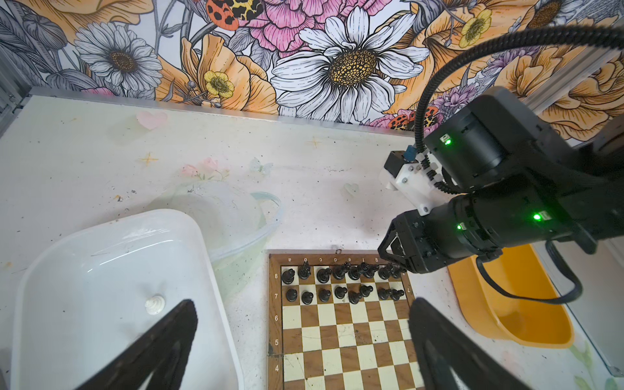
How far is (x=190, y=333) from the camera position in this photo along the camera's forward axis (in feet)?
0.30

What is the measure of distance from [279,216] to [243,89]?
0.29m

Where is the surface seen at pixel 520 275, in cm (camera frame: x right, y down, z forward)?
(42.1, 16.0, 42.8)

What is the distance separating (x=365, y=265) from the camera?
0.36 m

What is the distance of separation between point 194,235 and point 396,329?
0.31 meters

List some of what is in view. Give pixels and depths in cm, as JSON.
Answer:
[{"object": "tray", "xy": [101, 270], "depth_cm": 28.0}]

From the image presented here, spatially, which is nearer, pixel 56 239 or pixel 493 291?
pixel 56 239

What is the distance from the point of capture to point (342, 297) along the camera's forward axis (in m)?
0.33

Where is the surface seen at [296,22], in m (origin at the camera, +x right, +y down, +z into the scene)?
(-0.015, -0.279, 0.398)

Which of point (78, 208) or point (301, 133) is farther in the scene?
point (301, 133)

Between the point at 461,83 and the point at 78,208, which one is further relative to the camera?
the point at 461,83

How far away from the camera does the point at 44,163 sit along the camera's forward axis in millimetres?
336

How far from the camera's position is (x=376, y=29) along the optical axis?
426mm

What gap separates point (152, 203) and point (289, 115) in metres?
0.35

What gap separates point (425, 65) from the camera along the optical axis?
1.645 ft

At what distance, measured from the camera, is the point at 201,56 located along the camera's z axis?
425 millimetres

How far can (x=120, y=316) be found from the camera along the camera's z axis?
0.869 feet

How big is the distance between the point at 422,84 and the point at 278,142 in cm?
38.4
